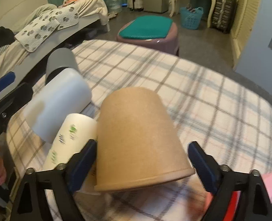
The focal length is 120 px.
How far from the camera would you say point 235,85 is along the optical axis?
19.3 centimetres

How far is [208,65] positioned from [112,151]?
1211 millimetres

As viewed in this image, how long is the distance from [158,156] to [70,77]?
0.152m

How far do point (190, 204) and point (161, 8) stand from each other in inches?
105.32

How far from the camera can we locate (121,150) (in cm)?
7.9

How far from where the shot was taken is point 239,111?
165mm

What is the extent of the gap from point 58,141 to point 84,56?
0.835 ft

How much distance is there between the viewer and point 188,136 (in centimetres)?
15.8

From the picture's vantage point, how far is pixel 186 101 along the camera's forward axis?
187 mm

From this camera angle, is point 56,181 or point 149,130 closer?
point 56,181

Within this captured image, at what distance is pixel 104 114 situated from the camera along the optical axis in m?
0.112

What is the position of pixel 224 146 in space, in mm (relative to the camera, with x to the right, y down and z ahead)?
(127, 54, 141)

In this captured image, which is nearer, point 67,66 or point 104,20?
point 67,66

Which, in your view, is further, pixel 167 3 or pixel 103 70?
pixel 167 3

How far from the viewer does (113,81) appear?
22.6cm

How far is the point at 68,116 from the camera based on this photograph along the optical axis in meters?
0.133

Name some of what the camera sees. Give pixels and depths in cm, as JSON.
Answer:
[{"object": "brown paper cup", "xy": [137, 139], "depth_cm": 8.2}]

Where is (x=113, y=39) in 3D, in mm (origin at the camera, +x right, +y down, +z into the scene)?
(-285, -864, 1334)
